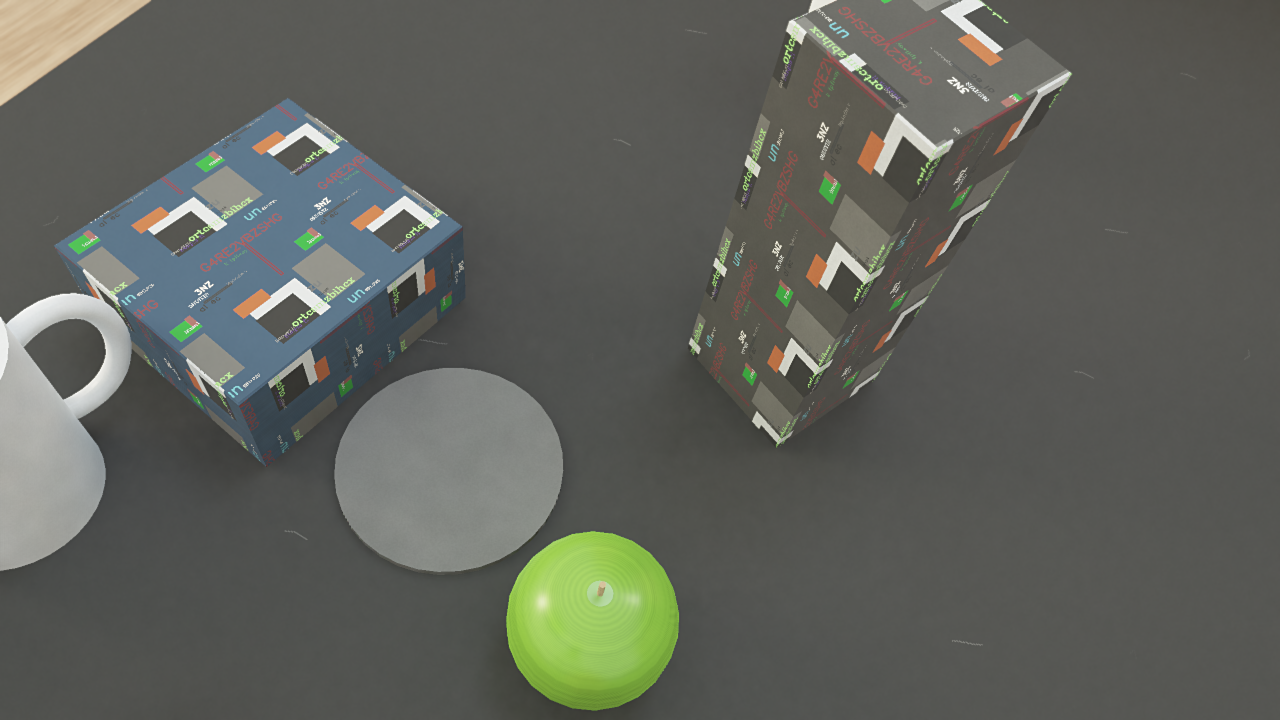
1. I want the one farther from the camera, the box seen at (861, 194) or the spot at pixel (273, 307).
the spot at pixel (273, 307)
2. I want the one farther from the camera, the spot at pixel (993, 91) or the spot at pixel (1204, 434).
the spot at pixel (1204, 434)
3. I want the one farther from the camera, the spot at pixel (341, 386) or the mug seen at (50, 432).
the spot at pixel (341, 386)
4. I want the one farther from the camera, the coaster seen at (448, 471) or the spot at pixel (1079, 179).
the spot at pixel (1079, 179)
5. Report the depth value at the spot at pixel (733, 224). Use m. A rough figure will do.
0.42 m
6. The spot at pixel (16, 343) — depth, in m? A rough figure will do.
0.36 m
7. In the actual world, the mug seen at (50, 432) is how far from the coaster seen at (448, 471), in m? A rough figure will do.
0.16 m
